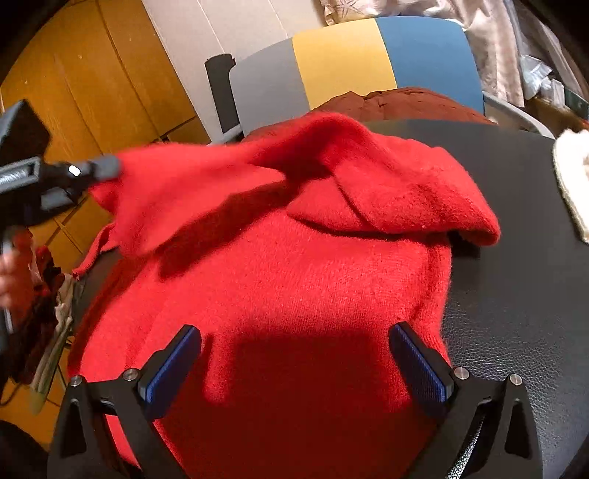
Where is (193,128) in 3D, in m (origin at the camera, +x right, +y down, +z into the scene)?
(-0.691, -0.896, 1.264)

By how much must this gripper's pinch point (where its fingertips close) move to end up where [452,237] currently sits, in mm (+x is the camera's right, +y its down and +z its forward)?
(113, -51, 5)

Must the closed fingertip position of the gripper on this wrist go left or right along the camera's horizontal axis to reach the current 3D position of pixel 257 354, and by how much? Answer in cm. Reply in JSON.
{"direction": "left", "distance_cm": 2.2}

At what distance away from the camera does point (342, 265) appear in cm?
13.8

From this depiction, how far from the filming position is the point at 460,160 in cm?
19.3

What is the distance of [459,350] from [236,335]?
0.127 metres

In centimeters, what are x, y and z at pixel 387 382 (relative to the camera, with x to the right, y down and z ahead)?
(4.5, 5.9, 8.9)

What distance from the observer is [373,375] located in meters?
0.094

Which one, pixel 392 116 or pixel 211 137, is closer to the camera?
pixel 392 116

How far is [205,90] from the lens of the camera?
1.107m

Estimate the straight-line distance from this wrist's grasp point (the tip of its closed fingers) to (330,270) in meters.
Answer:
0.037

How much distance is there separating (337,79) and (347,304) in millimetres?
931

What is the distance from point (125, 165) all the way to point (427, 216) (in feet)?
0.681

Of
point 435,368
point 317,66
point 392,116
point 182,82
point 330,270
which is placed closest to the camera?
point 435,368

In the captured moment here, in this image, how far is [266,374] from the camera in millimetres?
109

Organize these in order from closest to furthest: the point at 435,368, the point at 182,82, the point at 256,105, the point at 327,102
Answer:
the point at 435,368 < the point at 327,102 < the point at 256,105 < the point at 182,82

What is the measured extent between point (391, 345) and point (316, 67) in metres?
0.999

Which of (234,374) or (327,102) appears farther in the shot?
(327,102)

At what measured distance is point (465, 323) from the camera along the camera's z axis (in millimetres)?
94

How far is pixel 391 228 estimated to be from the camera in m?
0.131

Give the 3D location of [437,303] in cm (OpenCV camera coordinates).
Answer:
(7.6, 2.4, 10.1)

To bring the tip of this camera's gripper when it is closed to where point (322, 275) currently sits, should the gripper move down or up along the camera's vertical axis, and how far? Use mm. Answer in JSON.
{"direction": "up", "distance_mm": 26}

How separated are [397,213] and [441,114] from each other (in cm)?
44.6

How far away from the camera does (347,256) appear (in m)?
0.142

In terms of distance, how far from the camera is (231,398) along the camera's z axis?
10.2 cm

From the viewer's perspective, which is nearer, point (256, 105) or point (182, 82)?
point (256, 105)

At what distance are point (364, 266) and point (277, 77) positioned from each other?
1.020 meters
